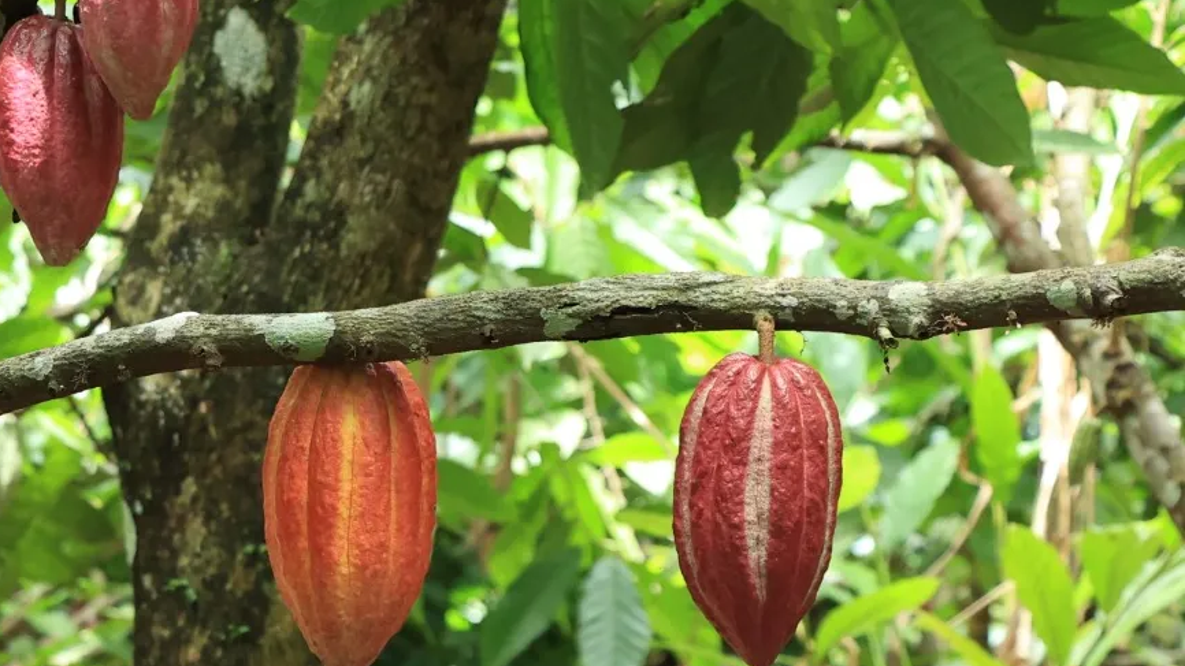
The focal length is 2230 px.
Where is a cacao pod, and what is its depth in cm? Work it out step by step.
Position in the image: (758, 498)
Opposite edges: (751, 665), (771, 338)
Size in pixels = sqrt((771 - 751)**2 + (665 - 338)**2) = 328 px
Real size ~ 16.9 cm
Distance from the camera = focal length * real size / size in pixels = 2230 * 16.9 / 328 = 114.9 cm
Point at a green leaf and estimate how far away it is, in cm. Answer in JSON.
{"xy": [586, 43], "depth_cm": 160.4}
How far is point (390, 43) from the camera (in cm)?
181.4
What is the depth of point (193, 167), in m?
1.915
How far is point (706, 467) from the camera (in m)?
1.150
